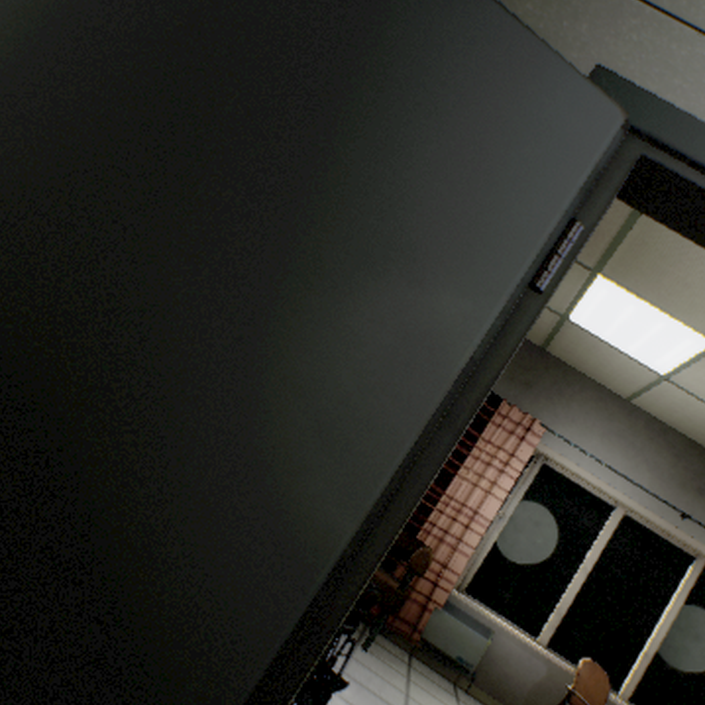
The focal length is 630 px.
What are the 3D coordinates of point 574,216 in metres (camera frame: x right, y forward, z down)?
(0.51, 1.44, -0.30)

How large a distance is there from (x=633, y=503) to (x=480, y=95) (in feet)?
18.3

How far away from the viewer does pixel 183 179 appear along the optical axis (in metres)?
1.24

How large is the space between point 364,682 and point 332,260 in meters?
3.63

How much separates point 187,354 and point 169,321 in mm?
68

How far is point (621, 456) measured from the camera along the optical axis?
6.03 m

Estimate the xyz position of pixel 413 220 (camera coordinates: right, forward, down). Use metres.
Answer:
(0.13, 1.29, -0.26)

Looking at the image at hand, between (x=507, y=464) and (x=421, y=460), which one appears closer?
(x=421, y=460)

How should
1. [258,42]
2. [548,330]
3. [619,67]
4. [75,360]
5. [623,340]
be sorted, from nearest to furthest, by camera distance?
[75,360]
[258,42]
[619,67]
[623,340]
[548,330]

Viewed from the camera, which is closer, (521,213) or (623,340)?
(521,213)

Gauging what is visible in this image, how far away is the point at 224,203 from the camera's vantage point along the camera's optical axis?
1243 mm

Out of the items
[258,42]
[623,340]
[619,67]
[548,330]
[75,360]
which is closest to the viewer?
[75,360]

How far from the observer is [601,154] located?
53.5 inches

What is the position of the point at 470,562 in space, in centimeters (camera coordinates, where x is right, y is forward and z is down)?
(118, 601, 211)

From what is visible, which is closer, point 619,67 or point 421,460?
point 421,460

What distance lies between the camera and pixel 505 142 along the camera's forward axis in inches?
52.5

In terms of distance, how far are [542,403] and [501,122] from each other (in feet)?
17.4

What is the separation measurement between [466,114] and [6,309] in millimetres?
942

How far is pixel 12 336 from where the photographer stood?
1.17m

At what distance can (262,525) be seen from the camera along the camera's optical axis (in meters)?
1.18

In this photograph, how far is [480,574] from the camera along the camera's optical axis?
6037 millimetres

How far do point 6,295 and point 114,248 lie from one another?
7.8 inches

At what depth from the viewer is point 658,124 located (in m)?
1.45
